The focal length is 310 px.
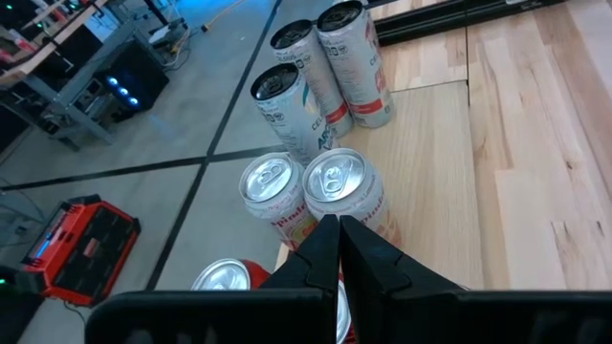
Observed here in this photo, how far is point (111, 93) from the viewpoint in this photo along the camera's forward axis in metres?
3.040

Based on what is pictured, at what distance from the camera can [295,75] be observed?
304 mm

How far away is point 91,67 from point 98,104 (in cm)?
34.7

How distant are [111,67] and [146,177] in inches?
50.34

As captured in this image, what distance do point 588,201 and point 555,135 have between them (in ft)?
0.311

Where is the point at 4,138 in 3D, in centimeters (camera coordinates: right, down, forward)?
(-375.0, -46.0, 377.3)

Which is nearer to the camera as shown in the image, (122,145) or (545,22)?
(545,22)

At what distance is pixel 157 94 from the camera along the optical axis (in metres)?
3.221

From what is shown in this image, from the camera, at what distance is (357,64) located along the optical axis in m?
0.358

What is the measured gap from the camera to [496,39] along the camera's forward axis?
1.675 feet

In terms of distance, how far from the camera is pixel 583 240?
29.8 centimetres

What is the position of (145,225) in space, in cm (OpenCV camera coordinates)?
(-104.6, 31.9, 197.4)

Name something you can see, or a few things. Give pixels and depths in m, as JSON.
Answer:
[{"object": "pale cans", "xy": [339, 186], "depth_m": 0.240}, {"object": "red cans", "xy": [225, 277], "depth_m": 0.234}]

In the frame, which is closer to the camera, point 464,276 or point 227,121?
point 464,276

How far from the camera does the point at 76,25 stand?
281.4 centimetres

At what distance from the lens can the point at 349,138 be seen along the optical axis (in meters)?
0.443

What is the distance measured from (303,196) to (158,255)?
1773 mm

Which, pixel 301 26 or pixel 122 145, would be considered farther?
pixel 122 145
